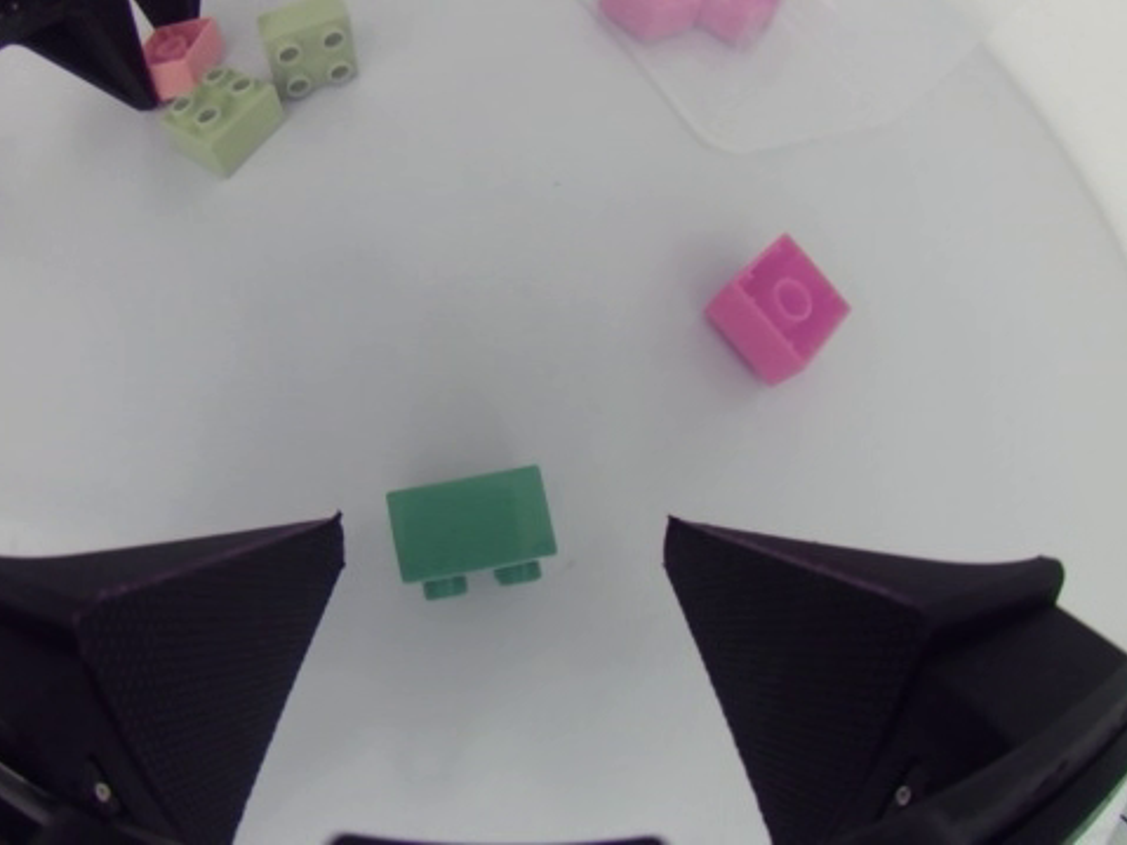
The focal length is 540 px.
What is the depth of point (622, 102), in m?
0.178
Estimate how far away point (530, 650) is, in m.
0.126
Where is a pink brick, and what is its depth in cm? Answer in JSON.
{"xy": [777, 309], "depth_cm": 13.6}
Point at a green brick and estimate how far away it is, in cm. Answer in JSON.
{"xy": [474, 526], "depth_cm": 10.3}
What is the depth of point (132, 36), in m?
0.122
